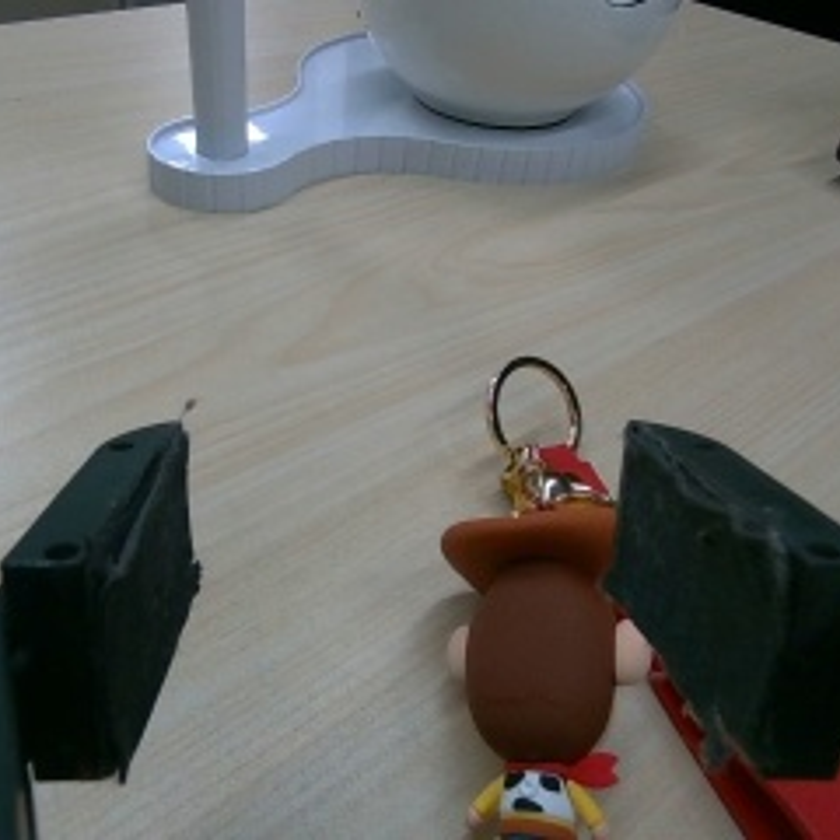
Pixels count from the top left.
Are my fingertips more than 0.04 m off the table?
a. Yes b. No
a
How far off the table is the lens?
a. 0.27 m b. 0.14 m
b
